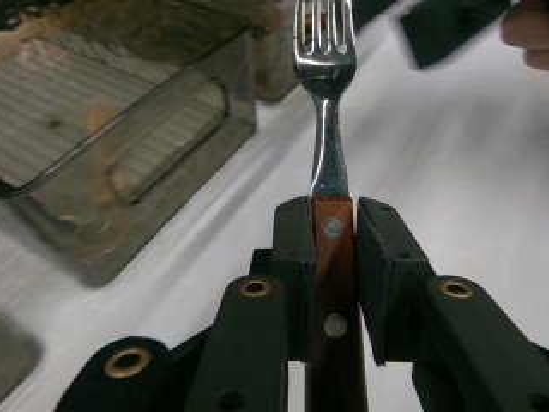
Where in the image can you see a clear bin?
(134, 162)

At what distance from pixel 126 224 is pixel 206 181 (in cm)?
6.2

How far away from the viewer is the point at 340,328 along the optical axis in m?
0.084

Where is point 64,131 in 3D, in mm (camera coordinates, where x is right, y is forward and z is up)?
(-148, 273, 53)

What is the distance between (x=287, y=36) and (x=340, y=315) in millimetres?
220

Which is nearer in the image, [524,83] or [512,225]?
[512,225]

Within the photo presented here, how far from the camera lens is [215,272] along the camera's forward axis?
0.200 m

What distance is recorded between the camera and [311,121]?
10.80 inches

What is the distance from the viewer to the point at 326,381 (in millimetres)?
80

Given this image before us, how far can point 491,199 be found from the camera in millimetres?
223

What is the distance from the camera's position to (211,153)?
9.05 inches

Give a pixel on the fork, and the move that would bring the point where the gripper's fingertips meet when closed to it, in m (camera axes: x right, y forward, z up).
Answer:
(326,110), offset (-0.001, 0.001, 0.037)

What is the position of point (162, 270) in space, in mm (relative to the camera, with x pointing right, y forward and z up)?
(-59, 202, -34)

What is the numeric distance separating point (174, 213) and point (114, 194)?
0.165 feet

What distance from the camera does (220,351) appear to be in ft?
0.178

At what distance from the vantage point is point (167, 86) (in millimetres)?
175

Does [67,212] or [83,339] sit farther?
[83,339]

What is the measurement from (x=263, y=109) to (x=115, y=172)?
0.465ft

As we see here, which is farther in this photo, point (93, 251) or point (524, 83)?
point (524, 83)
